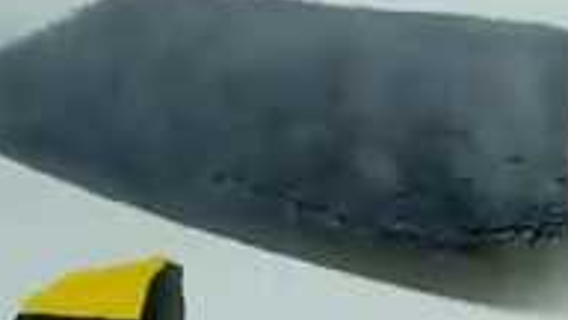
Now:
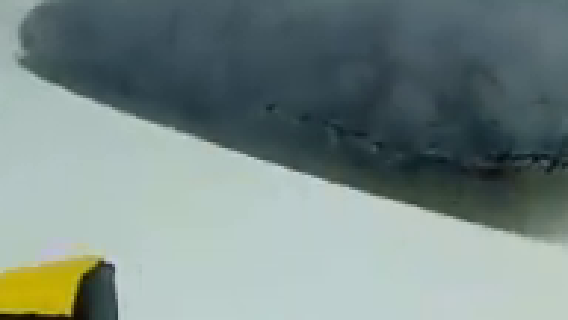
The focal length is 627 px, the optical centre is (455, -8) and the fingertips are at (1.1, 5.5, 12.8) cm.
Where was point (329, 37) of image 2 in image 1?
[280, 86]
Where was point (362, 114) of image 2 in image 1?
[320, 183]
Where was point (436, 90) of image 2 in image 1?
[399, 152]
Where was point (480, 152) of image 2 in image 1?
[454, 225]
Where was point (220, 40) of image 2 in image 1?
[163, 88]
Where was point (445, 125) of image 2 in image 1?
[412, 195]
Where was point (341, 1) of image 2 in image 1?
[291, 47]
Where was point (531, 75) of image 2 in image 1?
[501, 129]
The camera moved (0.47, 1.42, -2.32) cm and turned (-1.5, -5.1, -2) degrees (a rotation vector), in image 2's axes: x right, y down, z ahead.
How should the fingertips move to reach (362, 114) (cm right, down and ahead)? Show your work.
Match in image 1: (320, 183)
Lens distortion: too large to triangulate
Estimated depth ~ 26.3 cm
Right of the camera = (x - centre x) * depth / focal length = (362 - 455) * 26.3 / 627 = -3.9 cm
Down from the camera = (y - centre y) * depth / focal length = (114 - (-8)) * 26.3 / 627 = 5.1 cm
Offset = (right, down, depth) - fingertips = (-3.9, 5.1, 26.3) - (1.1, 5.5, 12.8) = (-5.0, -0.4, 13.5) cm
Would the fingertips close on that exact spot? no
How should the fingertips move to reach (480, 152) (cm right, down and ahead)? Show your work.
Match in image 1: (454, 225)
Lens distortion: too large to triangulate
Estimated depth ~ 23.8 cm
Right of the camera = (x - centre x) * depth / focal length = (480 - 455) * 23.8 / 627 = 0.9 cm
Down from the camera = (y - centre y) * depth / focal length = (152 - (-8)) * 23.8 / 627 = 6.1 cm
Offset = (right, down, depth) - fingertips = (0.9, 6.1, 23.8) - (1.1, 5.5, 12.8) = (-0.2, 0.6, 11.0) cm
Would the fingertips close on that exact spot? no
